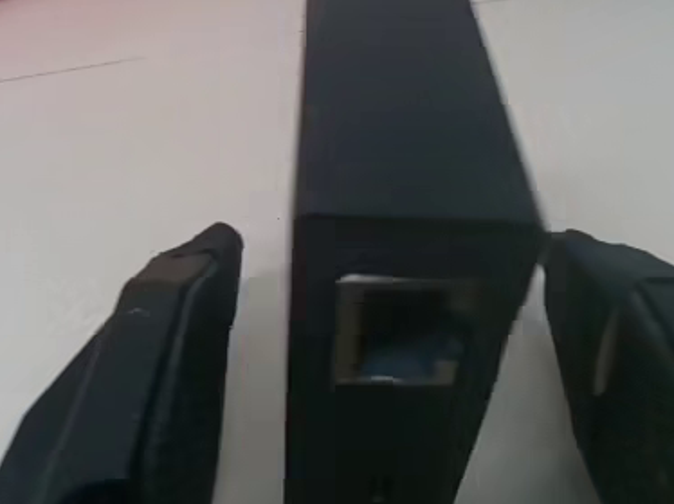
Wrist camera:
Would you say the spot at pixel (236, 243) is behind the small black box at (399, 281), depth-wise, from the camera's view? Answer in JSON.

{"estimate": true}

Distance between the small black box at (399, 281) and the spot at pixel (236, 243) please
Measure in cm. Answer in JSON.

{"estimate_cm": 5.6}

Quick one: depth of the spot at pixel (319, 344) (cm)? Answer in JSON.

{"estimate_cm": 6.8}

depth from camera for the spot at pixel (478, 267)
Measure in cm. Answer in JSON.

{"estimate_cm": 6.4}

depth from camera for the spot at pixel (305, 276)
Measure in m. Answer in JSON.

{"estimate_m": 0.066}

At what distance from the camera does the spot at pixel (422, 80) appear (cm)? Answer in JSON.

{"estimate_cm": 7.6}

